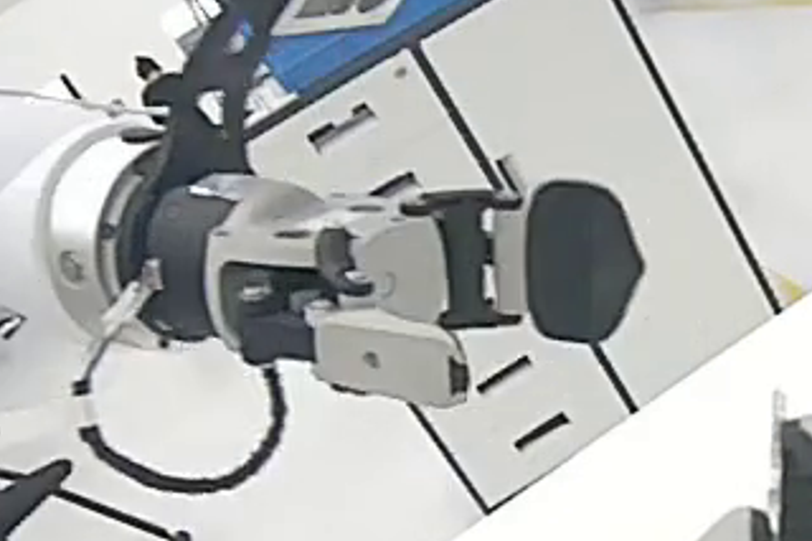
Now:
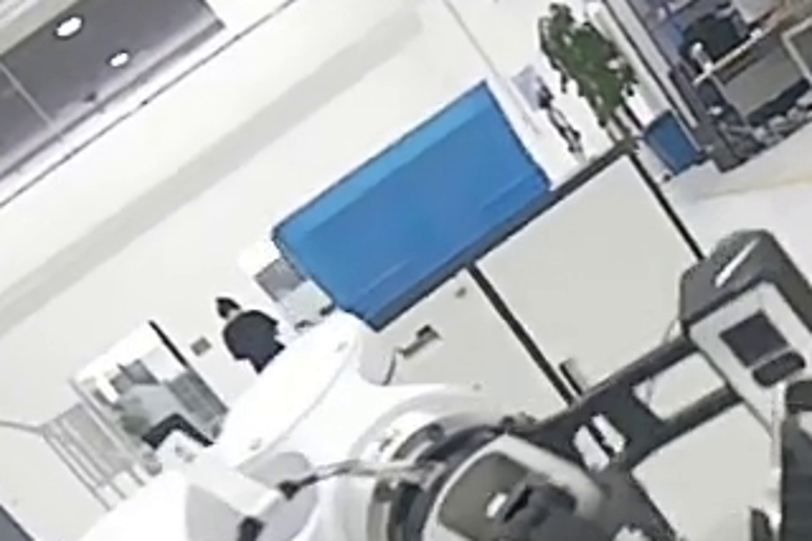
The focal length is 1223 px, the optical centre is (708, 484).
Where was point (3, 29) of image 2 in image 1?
out of view
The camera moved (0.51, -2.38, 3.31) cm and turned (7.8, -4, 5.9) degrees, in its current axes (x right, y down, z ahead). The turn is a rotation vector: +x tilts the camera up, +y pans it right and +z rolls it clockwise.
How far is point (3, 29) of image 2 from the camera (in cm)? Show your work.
Match in image 1: out of view, so can't triangulate
Estimated depth: about 611.9 cm
